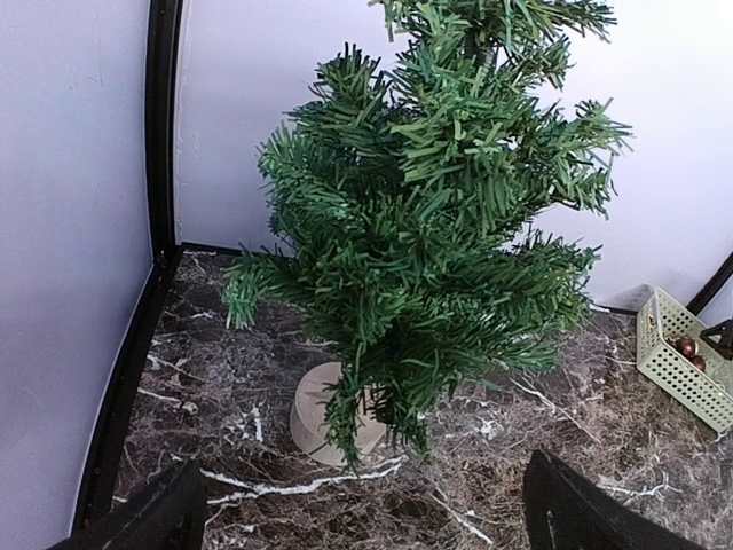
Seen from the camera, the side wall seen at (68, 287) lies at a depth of 28.2 centimeters.
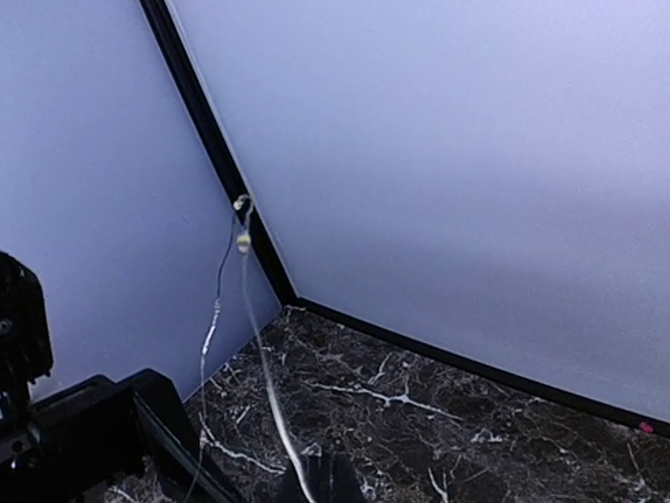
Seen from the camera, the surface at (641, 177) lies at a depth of 37.7 centimeters.
